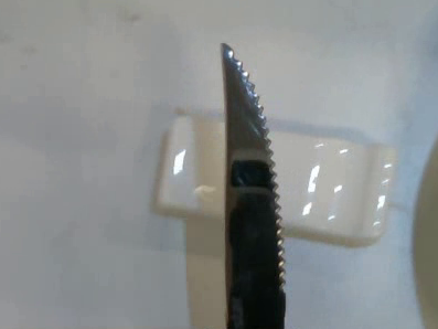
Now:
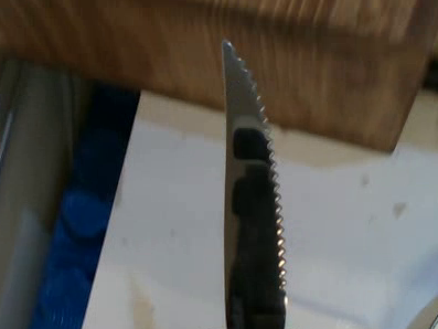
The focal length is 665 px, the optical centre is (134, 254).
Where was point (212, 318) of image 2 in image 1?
[96, 179]
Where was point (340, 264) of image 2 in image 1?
[308, 45]
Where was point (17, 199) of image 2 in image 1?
out of view
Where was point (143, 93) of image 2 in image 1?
out of view
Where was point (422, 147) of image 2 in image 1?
out of view
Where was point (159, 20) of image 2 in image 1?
out of view
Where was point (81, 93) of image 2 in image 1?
out of view
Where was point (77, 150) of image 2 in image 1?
out of view
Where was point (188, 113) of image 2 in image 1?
out of view
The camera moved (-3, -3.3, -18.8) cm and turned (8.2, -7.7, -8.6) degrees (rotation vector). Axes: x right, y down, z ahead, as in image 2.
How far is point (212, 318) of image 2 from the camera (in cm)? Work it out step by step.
Same point in image 1: (96, 179)
Lens distortion: small
Without the rotation = (96, 179) rotated by (-8.2, 7.7, 8.6) degrees = (190, 276)
Parallax in y = 276 - 318 = -42 px
Pixels from centre = 276 - 254 = 22 px
Depth = (focal length × move down - pixels from centre × move ahead) / parallax = (665 × (-3.3) - 22 × (-18.8)) / (-42) = (-2194.5 - (-413.6)) / (-42) = -1780.9 / (-42) = 42.4 cm
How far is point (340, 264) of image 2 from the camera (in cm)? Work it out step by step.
Same point in image 1: (308, 45)
Lens distortion: small
Without the rotation = (308, 45) rotated by (-8.2, 7.7, 8.6) degrees = (423, 173)
Parallax in y = 173 - 264 = -91 px
Pixels from centre = 173 - 254 = -81 px
Depth = (focal length × move down - pixels from centre × move ahead) / parallax = (665 × (-3.3) - (-81) × (-18.8)) / (-91) = (-2194.5 - 1522.8) / (-91) = -3717.3 / (-91) = 40.8 cm
